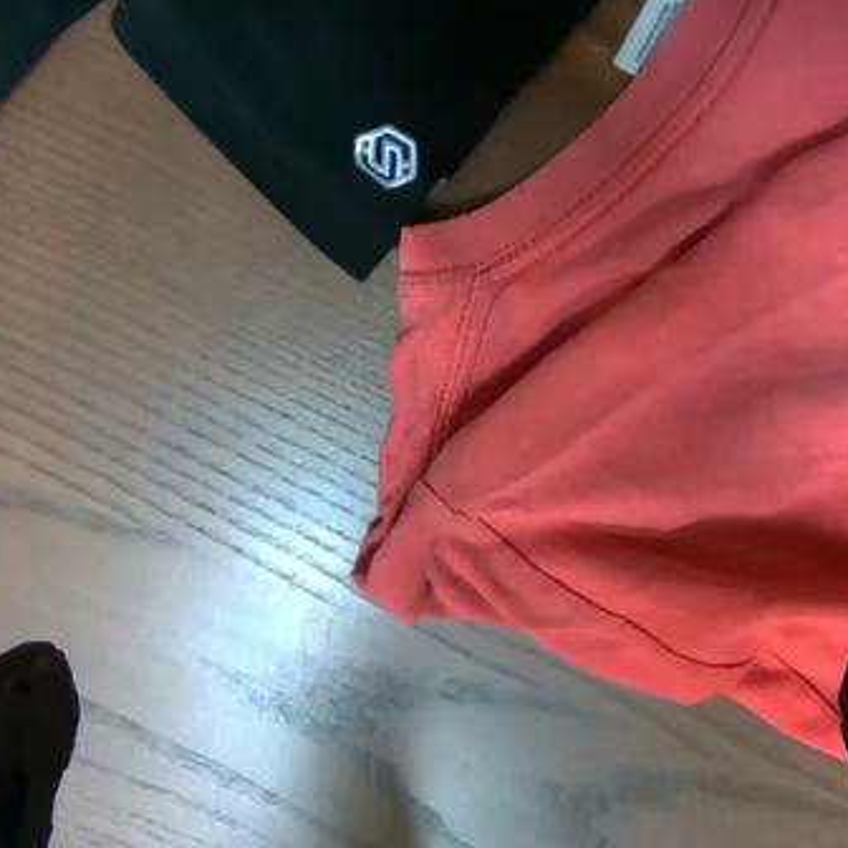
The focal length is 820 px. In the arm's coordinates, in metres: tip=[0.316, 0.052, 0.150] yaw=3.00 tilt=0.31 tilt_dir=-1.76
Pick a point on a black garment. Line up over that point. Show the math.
Black garment: at (311, 41)
Going straight down, the gripper lands at: (449, 426)
Gap right in the image ~ -0.040 m
Gap up in the image ~ 0.110 m
Image right, in the arm's axes = (cos(yaw), sin(yaw)) = (cos(3.00), sin(3.00)) = (-0.990, 0.141)
Image up, in the arm's axes = (-sin(yaw), cos(yaw)) = (-0.141, -0.990)
Move = gap right * image right + gap up * image up = -0.040 * (-0.990, 0.141) + 0.110 * (-0.141, -0.990) = (0.024, -0.115) m
Target = tip + move = (0.316, 0.052) + (0.024, -0.115) = (0.340, -0.063) m
Distance to move = sqrt(0.024**2 + (-0.115)**2) = 0.117 m
Lined up to begin with (within 0.02 m)? 0.117 >= 0.02, so no
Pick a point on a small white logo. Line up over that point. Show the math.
Small white logo: at (384, 150)
Going straight down, the gripper lands at: (449, 426)
Gap right in the image ~ -0.020 m
Gap up in the image ~ 0.082 m
Image right, in the arm's axes = (cos(yaw), sin(yaw)) = (cos(3.00), sin(3.00)) = (-0.990, 0.141)
Image up, in the arm's axes = (-sin(yaw), cos(yaw)) = (-0.141, -0.990)
Move = gap right * image right + gap up * image up = -0.020 * (-0.990, 0.141) + 0.082 * (-0.141, -0.990) = (0.008, -0.084) m
Target = tip + move = (0.316, 0.052) + (0.008, -0.084) = (0.324, -0.032) m
Distance to move = sqrt(0.008**2 + (-0.084)**2) = 0.084 m
Lined up to begin with (within 0.02 m)? 0.084 >= 0.02, so no
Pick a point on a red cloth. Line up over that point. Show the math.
Red cloth: at (826, 352)
Going straight down, the gripper lands at: (449, 426)
Gap right in the image ~ 0.112 m
Gap up in the image ~ 0.025 m
Image right, in the arm's axes = (cos(yaw), sin(yaw)) = (cos(3.00), sin(3.00)) = (-0.990, 0.141)
Image up, in the arm's axes = (-sin(yaw), cos(yaw)) = (-0.141, -0.990)
Move = gap right * image right + gap up * image up = 0.112 * (-0.990, 0.141) + 0.025 * (-0.141, -0.990) = (-0.114, -0.009) m
Target = tip + move = (0.316, 0.052) + (-0.114, -0.009) = (0.202, 0.043) m
Distance to move = sqrt((-0.114)**2 + (-0.009)**2) = 0.114 m
Lined up to begin with (within 0.02 m)? 0.114 >= 0.02, so no
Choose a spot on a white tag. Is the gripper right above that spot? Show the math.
White tag: at (665, 3)
Going straight down, the gripper lands at: (449, 426)
Gap right in the image ~ 0.060 m
Gap up in the image ~ 0.125 m
Image right, in the arm's axes = (cos(yaw), sin(yaw)) = (cos(3.00), sin(3.00)) = (-0.990, 0.141)
Image up, in the arm's axes = (-sin(yaw), cos(yaw)) = (-0.141, -0.990)
Move = gap right * image right + gap up * image up = 0.060 * (-0.990, 0.141) + 0.125 * (-0.141, -0.990) = (-0.077, -0.115) m
Target = tip + move = (0.316, 0.052) + (-0.077, -0.115) = (0.239, -0.063) m
Distance to move = sqrt((-0.077)**2 + (-0.115)**2) = 0.138 m
Lined up (within 0.02 m)? 0.138 >= 0.02, so no
